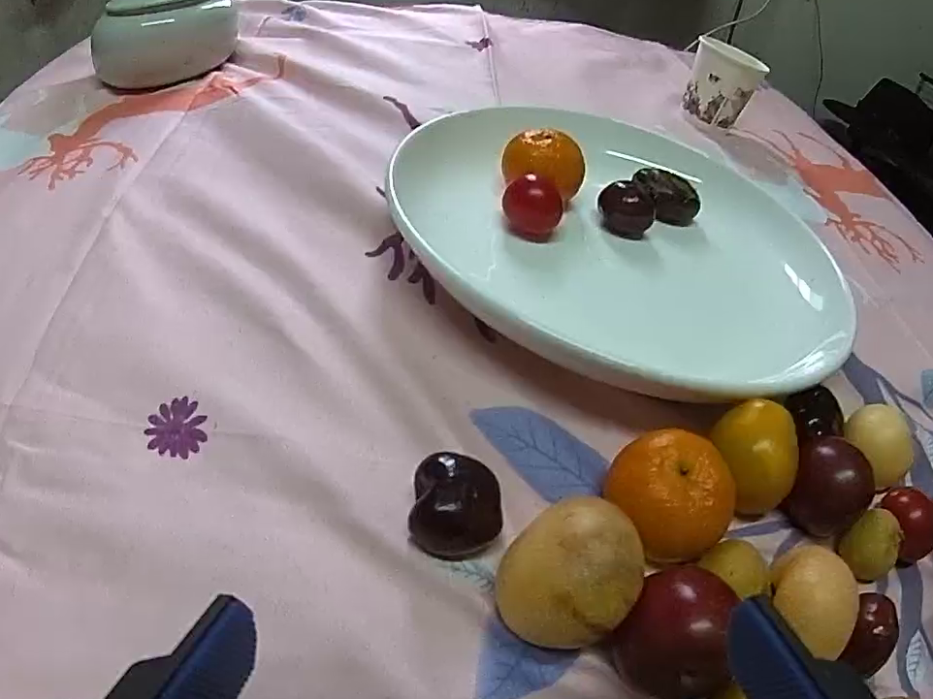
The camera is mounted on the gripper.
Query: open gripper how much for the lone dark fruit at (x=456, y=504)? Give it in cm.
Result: About 2.7 centimeters.
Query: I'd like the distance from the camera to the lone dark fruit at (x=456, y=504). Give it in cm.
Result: About 17.5 centimeters.
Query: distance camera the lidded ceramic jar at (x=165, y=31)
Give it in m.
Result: About 0.350 meters.
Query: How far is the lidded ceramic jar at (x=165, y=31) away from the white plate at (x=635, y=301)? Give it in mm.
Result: About 430 millimeters.
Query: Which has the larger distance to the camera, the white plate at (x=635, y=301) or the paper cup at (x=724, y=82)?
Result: The paper cup.
